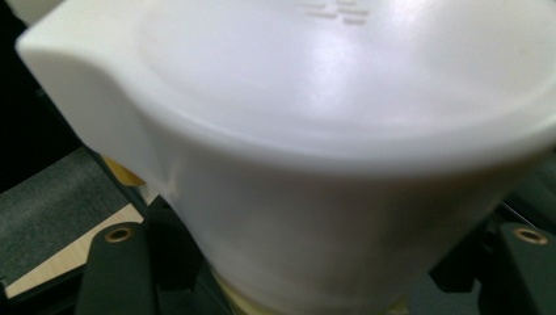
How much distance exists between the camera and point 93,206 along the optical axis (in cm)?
125.2

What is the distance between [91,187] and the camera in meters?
1.316

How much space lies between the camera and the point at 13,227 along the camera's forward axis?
1.176 meters

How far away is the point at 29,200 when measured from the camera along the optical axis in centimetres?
126.3

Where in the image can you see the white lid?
(328, 131)
